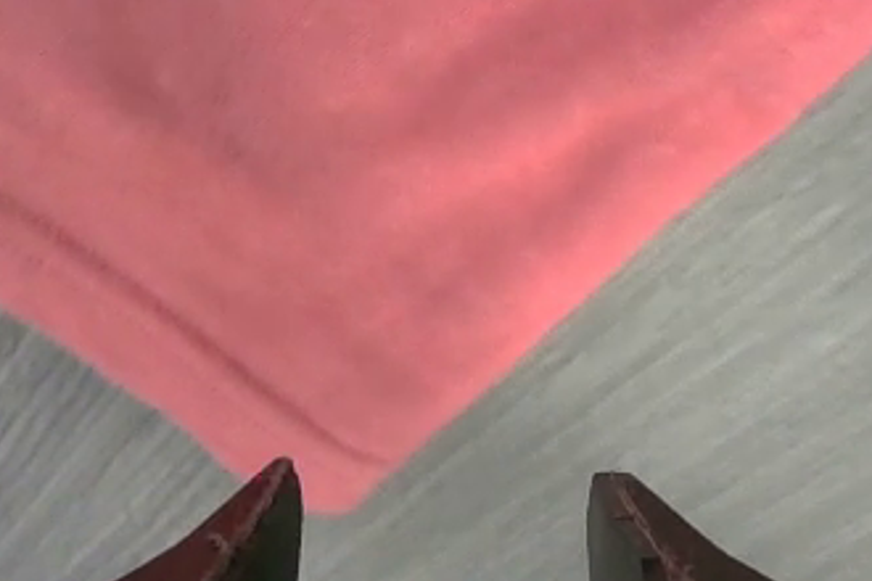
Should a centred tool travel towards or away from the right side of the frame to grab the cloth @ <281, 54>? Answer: Away from
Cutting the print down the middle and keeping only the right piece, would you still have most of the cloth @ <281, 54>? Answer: No
